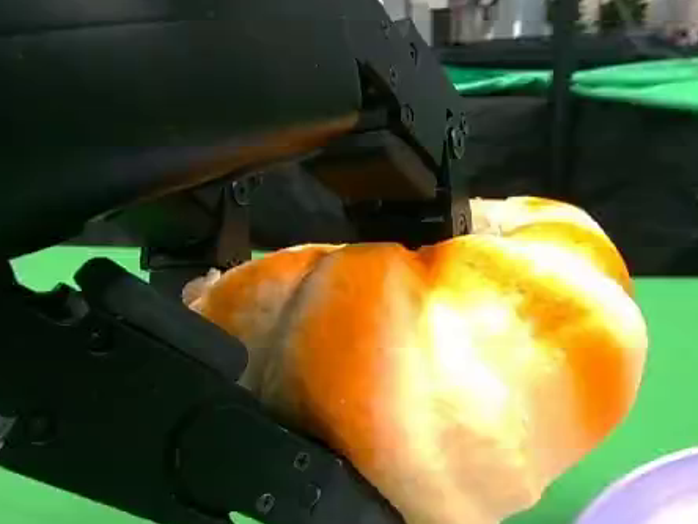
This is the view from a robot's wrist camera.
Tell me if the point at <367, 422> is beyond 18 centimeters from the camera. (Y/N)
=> N.
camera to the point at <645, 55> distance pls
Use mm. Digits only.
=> 801
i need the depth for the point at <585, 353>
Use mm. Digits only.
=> 119
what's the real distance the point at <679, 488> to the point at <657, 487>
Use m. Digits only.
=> 0.01
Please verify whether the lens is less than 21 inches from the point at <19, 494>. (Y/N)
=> Y.
